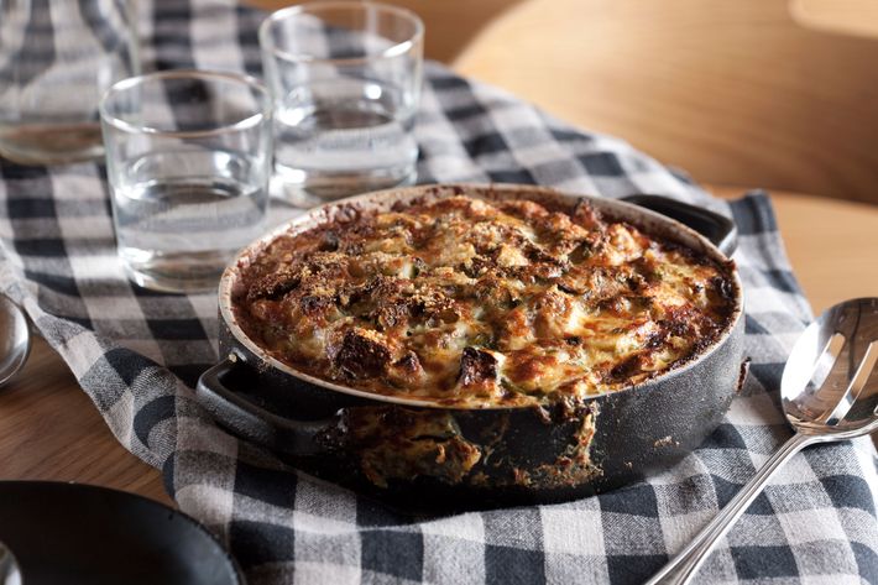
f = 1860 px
At its longest, the glass base at (x=334, y=184) measures roughly 0.087 m.
Of the glass base at (x=334, y=184) and the casserole dish at (x=479, y=433), the one with the larger depth is the glass base.
In real life, the browned cheese crust at (x=481, y=304) is about 0.229 m long.
For the glass rim at (x=186, y=76) versus the browned cheese crust at (x=481, y=304), closer to the camera is the browned cheese crust.
The longest measurement of the glass rim at (x=186, y=76) is around 0.094 m.
